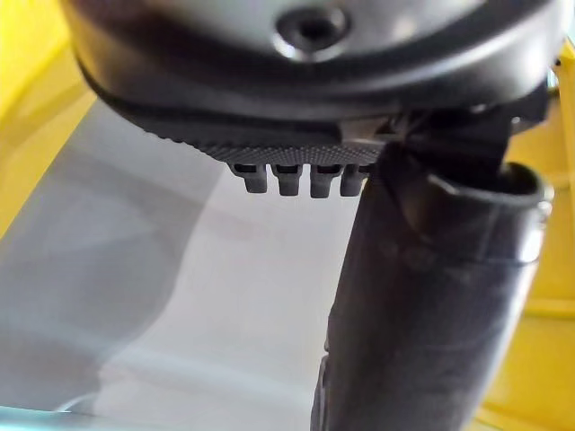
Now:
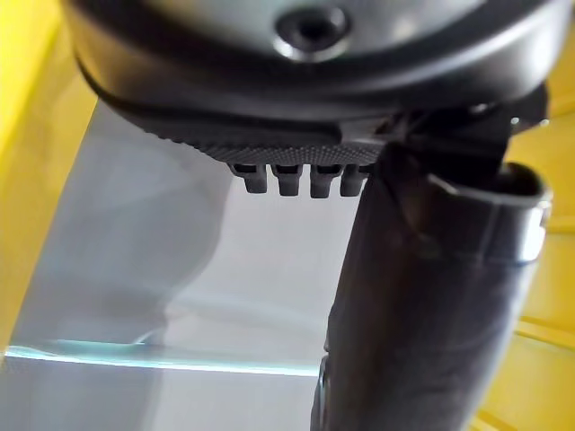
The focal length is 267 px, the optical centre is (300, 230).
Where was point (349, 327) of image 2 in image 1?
on the gripper
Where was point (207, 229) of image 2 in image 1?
[161, 282]
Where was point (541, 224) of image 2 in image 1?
on the gripper
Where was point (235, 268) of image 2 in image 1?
[187, 327]
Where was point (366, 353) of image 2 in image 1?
on the gripper
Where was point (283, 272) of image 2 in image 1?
[239, 332]
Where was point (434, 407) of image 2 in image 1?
on the gripper
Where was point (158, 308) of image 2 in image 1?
[93, 370]
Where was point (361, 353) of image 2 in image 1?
on the gripper
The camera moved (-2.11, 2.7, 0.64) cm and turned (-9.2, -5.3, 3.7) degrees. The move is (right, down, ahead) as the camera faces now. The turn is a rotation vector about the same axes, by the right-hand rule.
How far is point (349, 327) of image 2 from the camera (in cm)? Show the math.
In image 1: it moves with the camera, so can't triangulate
Estimated depth ≈ 6.3 cm
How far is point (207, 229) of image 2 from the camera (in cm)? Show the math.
In image 1: (161, 282)
Lens distortion: small
Without the rotation = (161, 282) rotated by (9.2, 5.3, -3.7) degrees = (195, 245)
Shift in y = 245 - 229 = 16 px
Pixels from centre = 245 - 230 = 15 px
Depth = (focal length × move down - pixels from centre × move ahead) / shift = (267 × 2.7 - 15 × 0.64) / 16 = (720.9 - 9.6) / 16 = 711.3 / 16 = 44.5 cm
